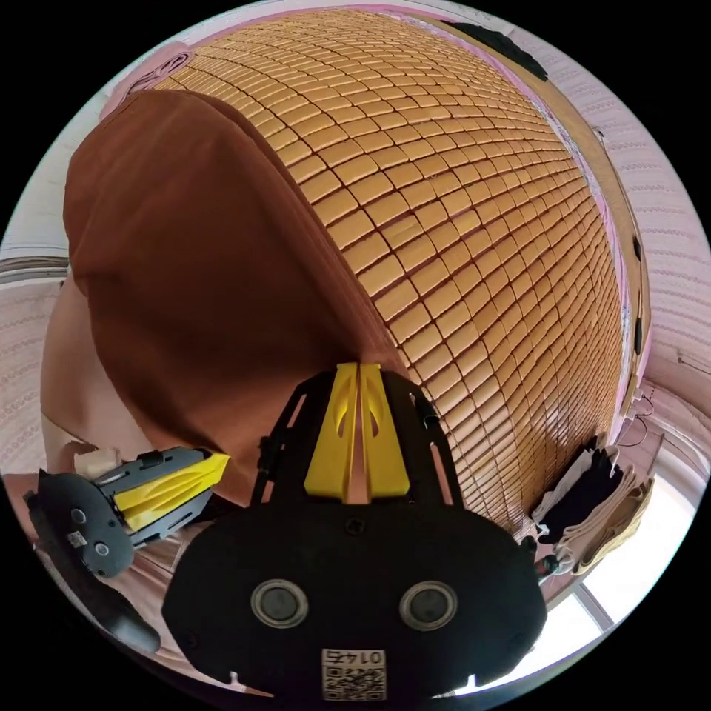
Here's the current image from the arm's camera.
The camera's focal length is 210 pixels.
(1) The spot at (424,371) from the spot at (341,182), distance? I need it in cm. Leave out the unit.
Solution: 22.9
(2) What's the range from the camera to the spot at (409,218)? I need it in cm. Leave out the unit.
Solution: 18.9
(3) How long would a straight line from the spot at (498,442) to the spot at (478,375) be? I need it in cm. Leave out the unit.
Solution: 14.1
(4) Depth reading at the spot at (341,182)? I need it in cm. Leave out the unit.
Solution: 16.9
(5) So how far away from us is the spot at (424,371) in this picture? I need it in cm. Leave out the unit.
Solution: 23.5
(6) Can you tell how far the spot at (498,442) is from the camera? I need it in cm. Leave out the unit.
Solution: 27.9
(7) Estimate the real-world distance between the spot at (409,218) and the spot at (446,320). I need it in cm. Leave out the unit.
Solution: 12.2
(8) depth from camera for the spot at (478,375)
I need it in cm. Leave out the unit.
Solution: 24.6
